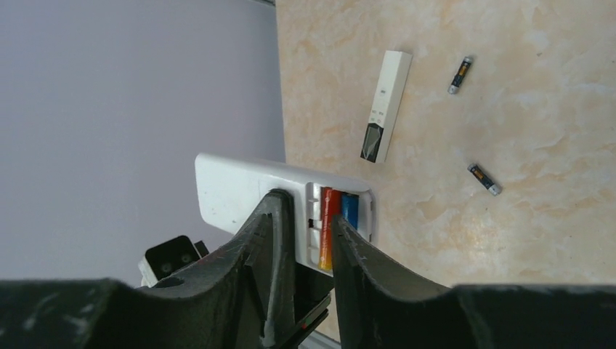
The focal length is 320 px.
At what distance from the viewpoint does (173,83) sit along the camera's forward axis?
59.3cm

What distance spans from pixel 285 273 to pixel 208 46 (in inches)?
23.64

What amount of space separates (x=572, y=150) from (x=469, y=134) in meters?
0.10

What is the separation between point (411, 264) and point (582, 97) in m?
0.27

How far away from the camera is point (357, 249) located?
9.9 cm

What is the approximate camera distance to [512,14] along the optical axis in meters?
0.32

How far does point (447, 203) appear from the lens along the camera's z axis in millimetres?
386

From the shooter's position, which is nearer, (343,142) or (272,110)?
(343,142)

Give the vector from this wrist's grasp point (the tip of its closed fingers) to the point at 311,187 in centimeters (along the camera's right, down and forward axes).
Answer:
(0.6, -1.5, 1.2)

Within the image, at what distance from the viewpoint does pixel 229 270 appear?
0.08 metres

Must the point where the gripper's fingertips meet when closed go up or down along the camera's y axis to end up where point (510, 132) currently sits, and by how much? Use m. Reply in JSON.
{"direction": "up", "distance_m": 0.067}

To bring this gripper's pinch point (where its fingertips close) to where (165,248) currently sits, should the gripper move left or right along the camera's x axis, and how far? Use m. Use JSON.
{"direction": "left", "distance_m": 0.115}

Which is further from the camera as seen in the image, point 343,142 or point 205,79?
point 205,79

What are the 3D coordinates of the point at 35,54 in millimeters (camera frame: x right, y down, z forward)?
(-414, -185, 471)

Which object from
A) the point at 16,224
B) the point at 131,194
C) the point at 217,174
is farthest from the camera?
the point at 131,194

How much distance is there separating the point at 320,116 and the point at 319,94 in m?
0.04

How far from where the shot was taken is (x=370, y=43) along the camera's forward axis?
0.47 meters

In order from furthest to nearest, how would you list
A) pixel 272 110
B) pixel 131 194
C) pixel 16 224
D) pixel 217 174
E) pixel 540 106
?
pixel 272 110 > pixel 131 194 > pixel 16 224 > pixel 540 106 > pixel 217 174

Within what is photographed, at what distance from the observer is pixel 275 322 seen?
0.16 meters

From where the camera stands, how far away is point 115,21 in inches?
21.25

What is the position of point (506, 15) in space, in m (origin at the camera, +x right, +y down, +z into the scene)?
(0.208, -0.169, 0.325)

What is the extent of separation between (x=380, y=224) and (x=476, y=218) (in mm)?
142

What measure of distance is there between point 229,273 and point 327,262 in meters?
0.09

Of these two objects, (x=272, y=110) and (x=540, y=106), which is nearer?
(x=540, y=106)

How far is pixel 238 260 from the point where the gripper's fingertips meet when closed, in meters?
0.06

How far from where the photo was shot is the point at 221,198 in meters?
0.20

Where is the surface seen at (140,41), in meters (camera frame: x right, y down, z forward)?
(-0.302, -0.243, 0.561)
